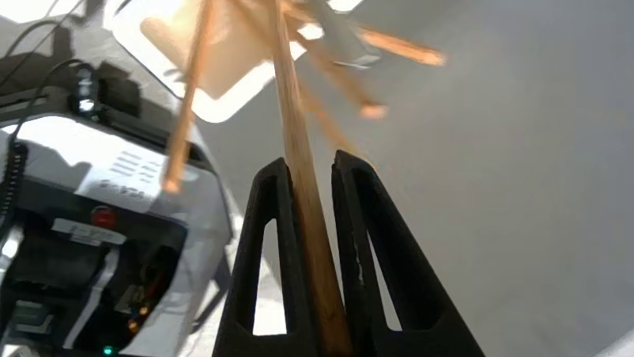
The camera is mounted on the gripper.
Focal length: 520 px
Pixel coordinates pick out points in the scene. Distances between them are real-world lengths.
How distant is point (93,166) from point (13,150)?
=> 10 centimeters
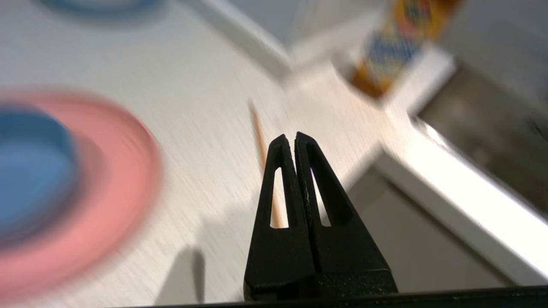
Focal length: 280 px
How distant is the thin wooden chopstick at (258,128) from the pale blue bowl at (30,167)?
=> 22 centimeters
